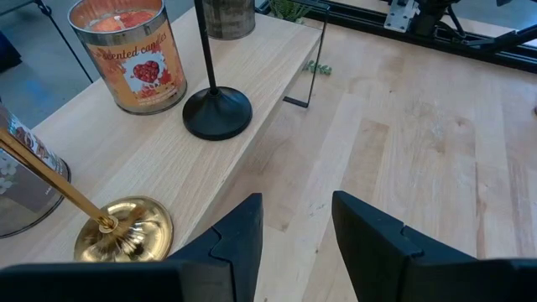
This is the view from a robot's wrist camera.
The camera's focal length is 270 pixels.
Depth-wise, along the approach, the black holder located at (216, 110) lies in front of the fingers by 154 millimetres.
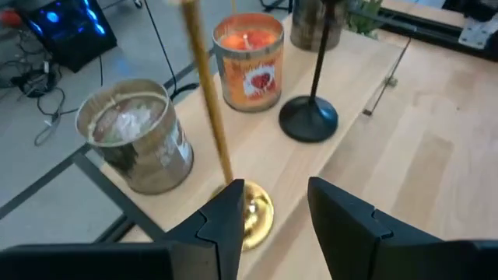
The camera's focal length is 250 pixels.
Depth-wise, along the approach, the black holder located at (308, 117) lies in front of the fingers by 174 millimetres.
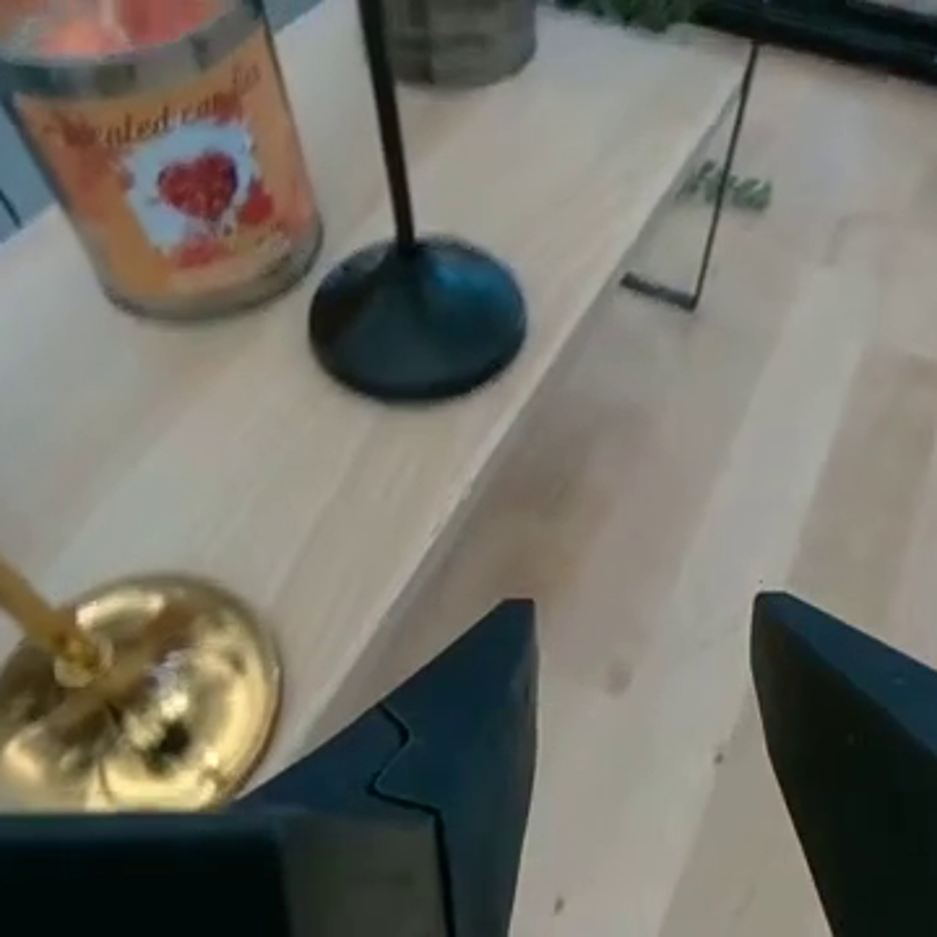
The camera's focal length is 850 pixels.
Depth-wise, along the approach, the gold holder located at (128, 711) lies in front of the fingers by 52 millimetres.
